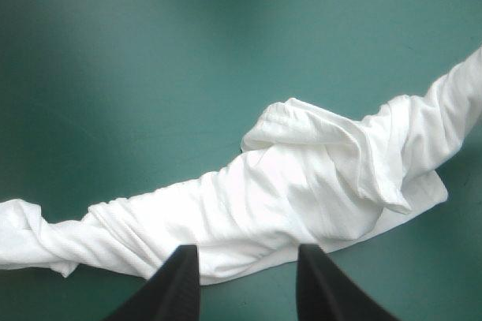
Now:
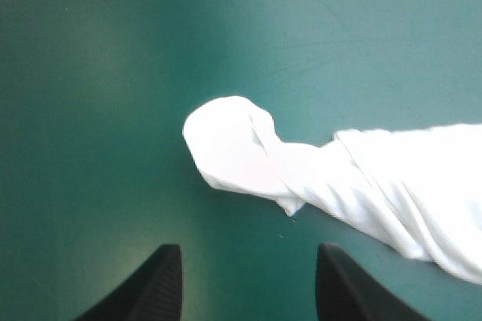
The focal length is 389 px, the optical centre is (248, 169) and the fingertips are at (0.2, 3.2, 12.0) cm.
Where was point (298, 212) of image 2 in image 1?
[73, 273]
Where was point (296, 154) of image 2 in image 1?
[57, 228]
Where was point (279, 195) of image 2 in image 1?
[50, 262]
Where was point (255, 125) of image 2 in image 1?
[27, 216]
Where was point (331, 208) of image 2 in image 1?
[90, 260]
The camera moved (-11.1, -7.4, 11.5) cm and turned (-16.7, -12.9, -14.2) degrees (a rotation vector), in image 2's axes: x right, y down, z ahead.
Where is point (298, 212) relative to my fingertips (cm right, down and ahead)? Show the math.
Match in image 1: (73, 273)
Lens distortion: small
Without the rotation = (73, 273) rotated by (16.7, 12.9, 14.2) degrees = (168, 123)
Parallax in x = 168 - 298 = -130 px
Pixels from centre = 168 - 248 = -80 px
Depth = (focal length × move right - pixels from centre × move ahead) / parallax = (389 × (-11.1) - (-80) × 11.5) / (-130) = (-4317.9 - (-920)) / (-130) = -3397.9 / (-130) = 26.1 cm
Right of the camera = (x - centre x) × depth / focal length = (298 - 248) × 26.1 / 389 = 3.4 cm
Down from the camera = (y - centre y) × depth / focal length = (212 - 169) × 26.1 / 389 = 2.9 cm
From the fingertips = (right, down, depth) - fingertips = (3.4, 2.9, 26.1) - (0.2, 3.2, 12.0) = (3.2, -0.3, 14.1) cm
Between the fingers? no
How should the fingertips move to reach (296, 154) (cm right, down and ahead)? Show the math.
Match in image 1: (57, 228)
Lens distortion: small
Without the rotation = (57, 228) rotated by (16.7, 12.9, 14.2) degrees = (160, 79)
Parallax in x = 160 - 296 = -136 px
Pixels from centre = 160 - 248 = -88 px
Depth = (focal length × move right - pixels from centre × move ahead) / parallax = (389 × (-11.1) - (-88) × 11.5) / (-136) = (-4317.9 - (-1012)) / (-136) = -3305.9 / (-136) = 24.3 cm
Right of the camera = (x - centre x) × depth / focal length = (296 - 248) × 24.3 / 389 = 3.0 cm
Down from the camera = (y - centre y) × depth / focal length = (154 - 169) × 24.3 / 389 = -0.9 cm
From the fingertips = (right, down, depth) - fingertips = (3.0, -0.9, 24.3) - (0.2, 3.2, 12.0) = (2.8, -4.1, 12.3) cm
Between the fingers? no
